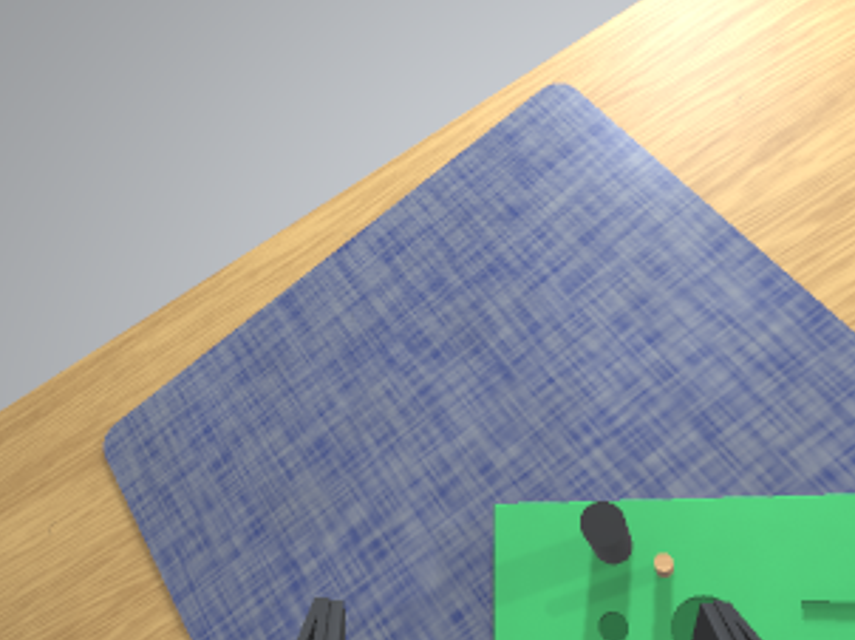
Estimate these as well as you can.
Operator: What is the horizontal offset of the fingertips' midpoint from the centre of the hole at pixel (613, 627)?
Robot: 0.9 centimetres.
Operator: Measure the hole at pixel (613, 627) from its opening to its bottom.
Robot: 0.8 centimetres.
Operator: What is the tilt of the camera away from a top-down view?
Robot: 30 deg.
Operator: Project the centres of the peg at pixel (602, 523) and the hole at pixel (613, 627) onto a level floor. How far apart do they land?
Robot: 2.6 centimetres.
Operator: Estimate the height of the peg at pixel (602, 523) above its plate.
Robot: 4.0 centimetres.
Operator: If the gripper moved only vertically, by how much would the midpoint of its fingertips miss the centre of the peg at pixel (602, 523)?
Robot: 3.5 centimetres.
